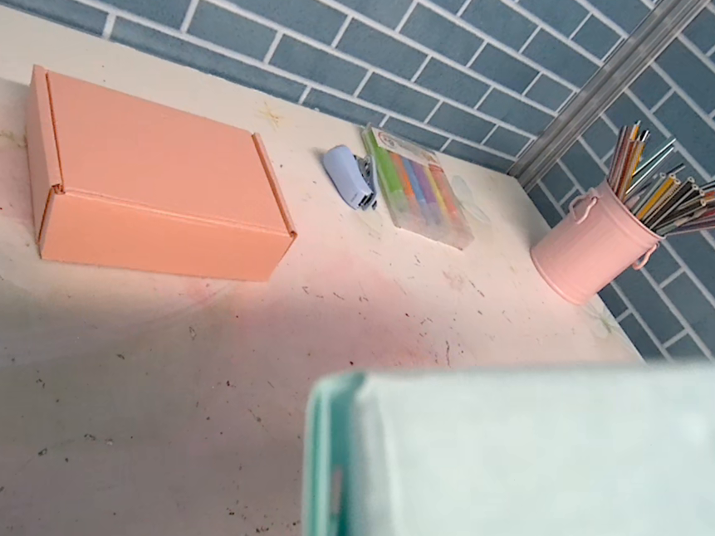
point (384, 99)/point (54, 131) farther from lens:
Point (384, 99)
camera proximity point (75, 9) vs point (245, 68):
Point (75, 9)
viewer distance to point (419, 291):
51.4 cm
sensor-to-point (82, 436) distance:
25.3 cm
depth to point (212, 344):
33.3 cm
